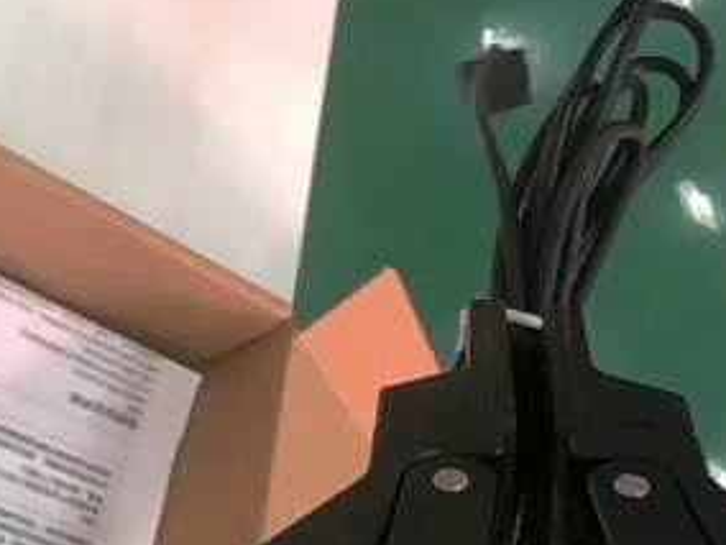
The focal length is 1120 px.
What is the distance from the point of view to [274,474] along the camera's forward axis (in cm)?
32.9

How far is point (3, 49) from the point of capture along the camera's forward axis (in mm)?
379

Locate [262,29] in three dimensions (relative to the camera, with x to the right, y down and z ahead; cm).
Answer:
(-3.9, -9.7, 45.6)

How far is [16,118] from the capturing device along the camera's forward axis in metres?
0.37

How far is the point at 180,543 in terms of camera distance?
0.34 meters

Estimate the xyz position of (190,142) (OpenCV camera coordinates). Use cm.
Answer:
(-6.1, -4.7, 41.2)

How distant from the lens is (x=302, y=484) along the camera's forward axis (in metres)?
0.34

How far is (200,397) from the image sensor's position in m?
0.36

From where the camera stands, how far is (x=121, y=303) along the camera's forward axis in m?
0.35

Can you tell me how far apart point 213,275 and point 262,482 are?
6.3 cm

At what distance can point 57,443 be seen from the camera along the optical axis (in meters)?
0.34

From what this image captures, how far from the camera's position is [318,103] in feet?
1.51

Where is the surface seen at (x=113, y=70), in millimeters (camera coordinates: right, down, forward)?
(-86, -70, 403)

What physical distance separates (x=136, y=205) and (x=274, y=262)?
56 millimetres
